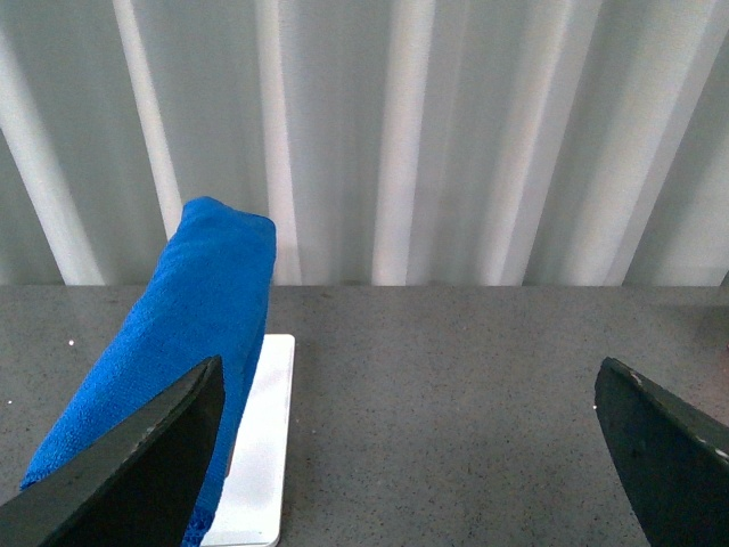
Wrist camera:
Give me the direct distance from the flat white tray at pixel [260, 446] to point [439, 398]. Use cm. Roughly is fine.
They're about 19 centimeters apart.
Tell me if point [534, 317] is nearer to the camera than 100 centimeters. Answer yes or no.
Yes.
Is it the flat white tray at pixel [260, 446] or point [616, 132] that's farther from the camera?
point [616, 132]
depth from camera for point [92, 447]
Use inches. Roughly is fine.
I'd estimate 3 inches.
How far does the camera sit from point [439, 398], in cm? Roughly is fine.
I'd say 48 centimeters.
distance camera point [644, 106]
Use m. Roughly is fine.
About 0.54 meters from the camera.
